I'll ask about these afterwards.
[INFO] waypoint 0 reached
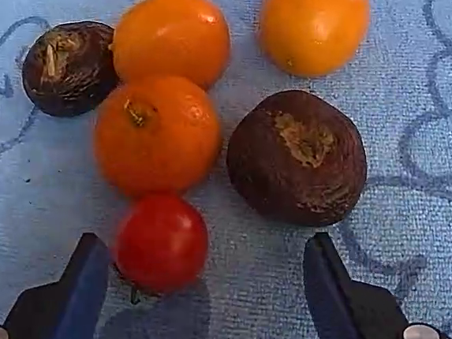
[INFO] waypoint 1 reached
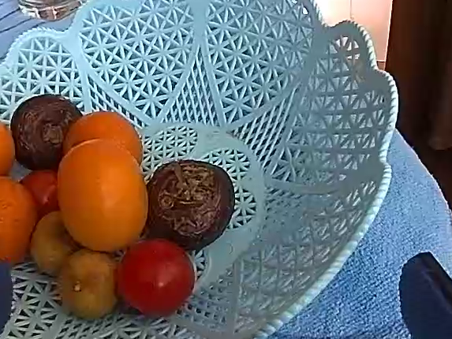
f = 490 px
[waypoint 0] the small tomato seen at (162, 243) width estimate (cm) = 2.5
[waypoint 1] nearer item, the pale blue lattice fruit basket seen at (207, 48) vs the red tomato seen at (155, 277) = red tomato
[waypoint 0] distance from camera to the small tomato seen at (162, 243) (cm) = 12.3
